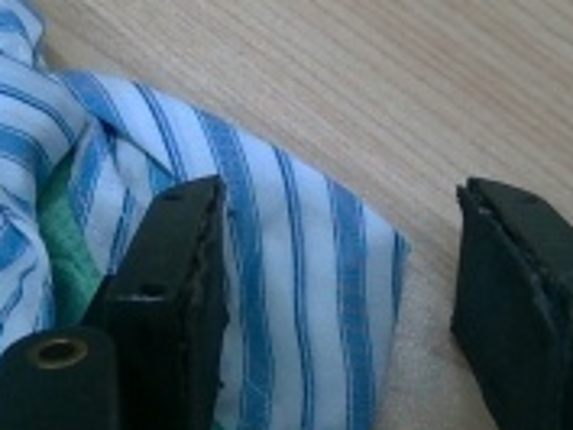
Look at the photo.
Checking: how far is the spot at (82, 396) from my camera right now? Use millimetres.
62 mm.
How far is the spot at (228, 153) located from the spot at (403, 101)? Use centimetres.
4 cm.
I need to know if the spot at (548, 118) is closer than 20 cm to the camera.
Yes.
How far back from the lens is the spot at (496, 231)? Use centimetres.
8 cm.
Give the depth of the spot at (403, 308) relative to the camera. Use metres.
0.11 m.
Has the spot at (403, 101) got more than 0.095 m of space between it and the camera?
Yes.
